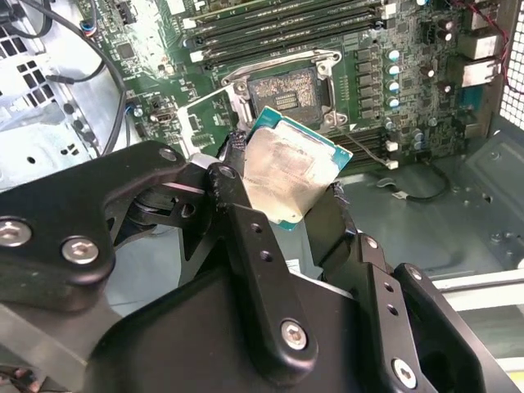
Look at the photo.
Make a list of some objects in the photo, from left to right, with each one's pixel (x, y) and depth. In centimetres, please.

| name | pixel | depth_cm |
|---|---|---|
| black cable | [47, 25] | 24.6 |
| black cable | [54, 78] | 28.3 |
| green motherboard | [387, 77] | 27.5 |
| black cable | [398, 192] | 29.8 |
| red wire | [506, 39] | 22.9 |

